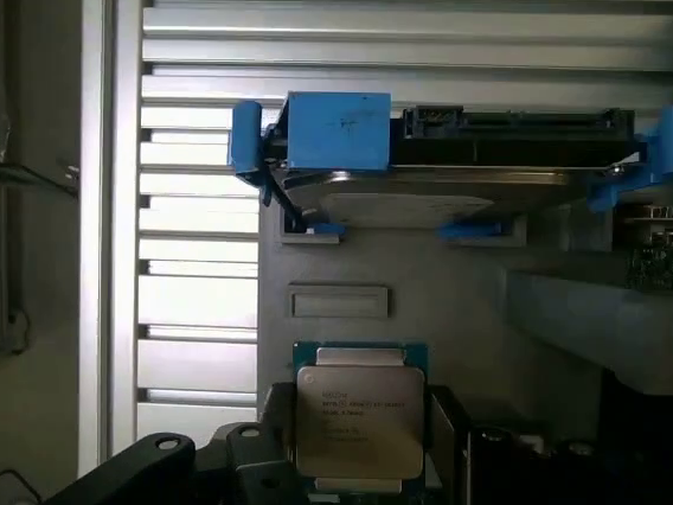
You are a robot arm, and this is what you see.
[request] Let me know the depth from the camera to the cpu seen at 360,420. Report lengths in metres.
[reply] ~0.140 metres.
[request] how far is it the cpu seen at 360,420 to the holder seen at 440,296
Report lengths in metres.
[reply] ~0.144 metres.
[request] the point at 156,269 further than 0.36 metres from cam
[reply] No.
